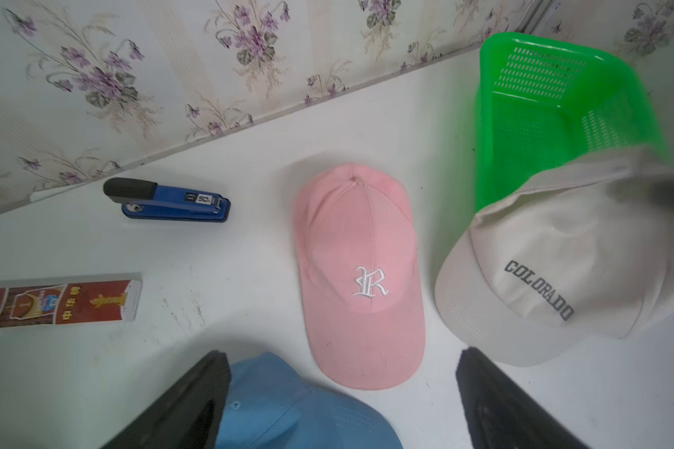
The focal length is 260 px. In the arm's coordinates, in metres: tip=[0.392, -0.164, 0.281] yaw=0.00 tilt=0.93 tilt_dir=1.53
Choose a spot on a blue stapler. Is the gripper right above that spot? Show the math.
Blue stapler: at (171, 200)
Going straight down, the gripper lands at: (334, 355)
Error right in the image: about -0.227 m
Error up in the image: about 0.180 m
Image right, in the arm's axes = (cos(yaw), sin(yaw)) = (cos(0.00), sin(0.00)) = (1.000, 0.000)
Image up, in the arm's axes = (-sin(yaw), cos(yaw)) = (0.000, 1.000)
Move = error right * image right + error up * image up = -0.227 * (1.000, 0.000) + 0.180 * (0.000, 1.000) = (-0.227, 0.180) m
New position = tip + move = (0.392, -0.164) + (-0.227, 0.180) = (0.165, 0.016) m
Distance to move = sqrt((-0.227)^2 + 0.180^2) = 0.290 m
Lined up (within 0.02 m)? 0.290 >= 0.02, so no
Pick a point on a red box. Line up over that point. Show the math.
Red box: at (58, 303)
Going straight down, the gripper lands at: (334, 355)
Error right in the image: about -0.350 m
Error up in the image: about 0.056 m
Image right, in the arm's axes = (cos(yaw), sin(yaw)) = (cos(0.00), sin(0.00)) = (1.000, 0.000)
Image up, in the arm's axes = (-sin(yaw), cos(yaw)) = (0.000, 1.000)
Move = error right * image right + error up * image up = -0.350 * (1.000, 0.000) + 0.056 * (0.000, 1.000) = (-0.350, 0.056) m
New position = tip + move = (0.392, -0.164) + (-0.350, 0.056) = (0.042, -0.108) m
Distance to move = sqrt((-0.350)^2 + 0.056^2) = 0.354 m
Already lined up (within 0.02 m)? 0.354 >= 0.02, so no
